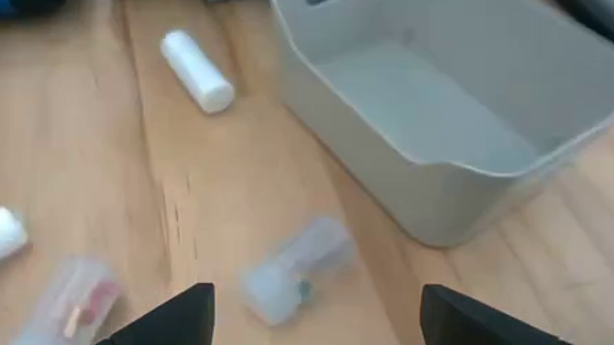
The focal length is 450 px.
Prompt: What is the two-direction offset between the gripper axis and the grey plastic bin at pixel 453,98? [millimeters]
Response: Right 119 mm and up 25 mm

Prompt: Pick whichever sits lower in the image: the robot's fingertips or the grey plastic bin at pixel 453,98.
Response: The robot's fingertips

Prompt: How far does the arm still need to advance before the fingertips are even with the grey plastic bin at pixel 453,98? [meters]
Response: 0.257 m

